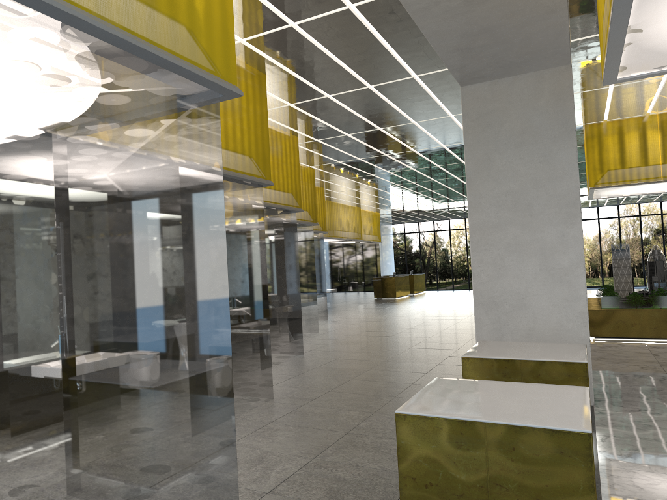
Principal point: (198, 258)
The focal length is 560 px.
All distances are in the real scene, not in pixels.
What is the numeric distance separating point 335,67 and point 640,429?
710 cm

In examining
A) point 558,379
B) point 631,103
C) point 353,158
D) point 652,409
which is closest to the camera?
point 558,379

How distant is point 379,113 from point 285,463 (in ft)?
30.5

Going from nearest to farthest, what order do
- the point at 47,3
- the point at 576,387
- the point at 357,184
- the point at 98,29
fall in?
the point at 47,3 < the point at 98,29 < the point at 576,387 < the point at 357,184

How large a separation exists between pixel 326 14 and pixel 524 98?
385 centimetres

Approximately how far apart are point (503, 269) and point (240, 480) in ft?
19.9

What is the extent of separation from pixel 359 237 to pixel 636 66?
2849cm

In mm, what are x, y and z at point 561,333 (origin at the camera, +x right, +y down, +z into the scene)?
(5791, 1189, 8866)

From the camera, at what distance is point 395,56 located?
31.6 feet

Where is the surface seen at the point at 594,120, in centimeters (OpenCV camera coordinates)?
(1050, -365, 1473)

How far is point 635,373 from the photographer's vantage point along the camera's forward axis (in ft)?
35.5

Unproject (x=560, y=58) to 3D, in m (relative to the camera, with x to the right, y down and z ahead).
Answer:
(5.57, -3.06, 8.53)

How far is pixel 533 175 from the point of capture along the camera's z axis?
357 inches

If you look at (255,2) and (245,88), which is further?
(245,88)

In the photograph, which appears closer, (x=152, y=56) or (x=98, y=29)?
(x=98, y=29)

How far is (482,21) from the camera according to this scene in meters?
7.09

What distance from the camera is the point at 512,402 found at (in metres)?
4.54

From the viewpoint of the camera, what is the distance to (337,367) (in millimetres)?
12877

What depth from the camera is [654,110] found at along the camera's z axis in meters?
13.9

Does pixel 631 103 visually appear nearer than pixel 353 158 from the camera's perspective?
Yes

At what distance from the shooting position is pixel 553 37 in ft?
25.2

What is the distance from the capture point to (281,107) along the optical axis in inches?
484

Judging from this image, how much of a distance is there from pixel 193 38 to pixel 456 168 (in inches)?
773
